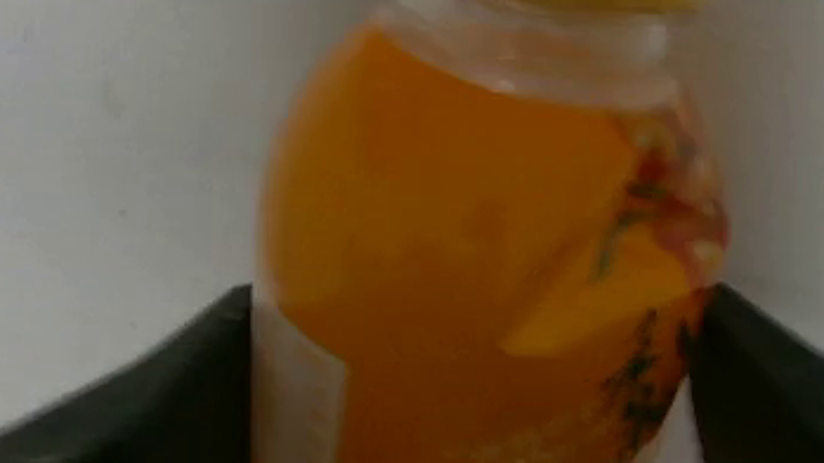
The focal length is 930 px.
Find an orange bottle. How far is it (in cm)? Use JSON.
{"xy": [478, 298], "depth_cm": 10.0}
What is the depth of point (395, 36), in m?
0.107
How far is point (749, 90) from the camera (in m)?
0.144
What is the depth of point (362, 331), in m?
0.103
